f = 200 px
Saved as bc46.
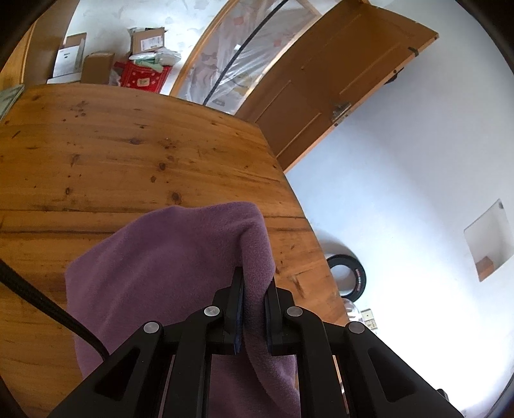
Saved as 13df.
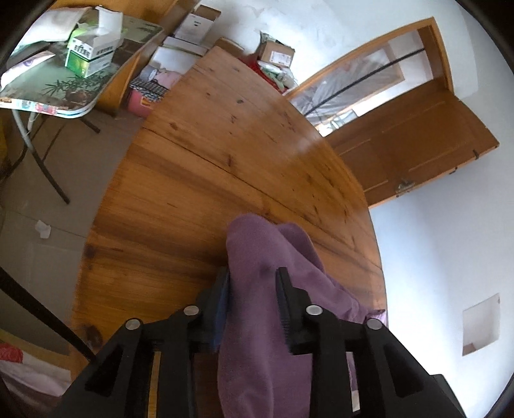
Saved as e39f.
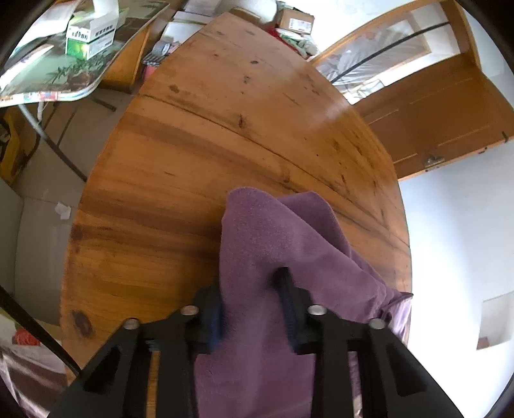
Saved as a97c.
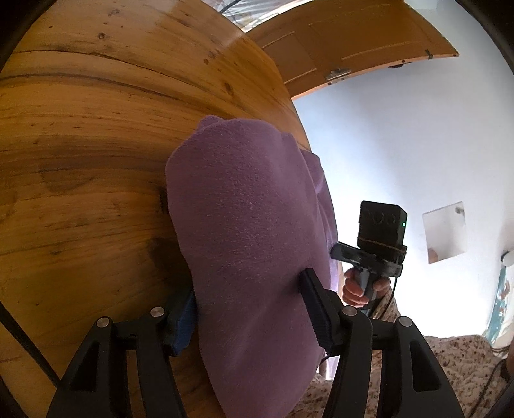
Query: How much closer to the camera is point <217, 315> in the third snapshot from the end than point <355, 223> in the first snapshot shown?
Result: 1265mm
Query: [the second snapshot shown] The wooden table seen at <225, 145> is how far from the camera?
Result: 217mm
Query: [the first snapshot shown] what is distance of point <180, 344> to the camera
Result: 62mm
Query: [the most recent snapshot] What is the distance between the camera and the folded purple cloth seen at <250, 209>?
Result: 100mm
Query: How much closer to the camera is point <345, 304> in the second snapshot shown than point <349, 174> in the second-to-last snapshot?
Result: 95mm
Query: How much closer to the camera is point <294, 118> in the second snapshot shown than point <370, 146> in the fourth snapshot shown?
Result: 754mm
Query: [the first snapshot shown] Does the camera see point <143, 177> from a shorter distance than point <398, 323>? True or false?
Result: true
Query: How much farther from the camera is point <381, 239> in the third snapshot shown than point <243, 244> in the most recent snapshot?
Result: 235mm
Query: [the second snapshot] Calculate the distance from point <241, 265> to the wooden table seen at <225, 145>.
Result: 150mm
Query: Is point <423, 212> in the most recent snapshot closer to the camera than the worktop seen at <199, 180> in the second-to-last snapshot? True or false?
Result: false
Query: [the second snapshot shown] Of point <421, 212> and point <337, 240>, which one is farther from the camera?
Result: point <421, 212>
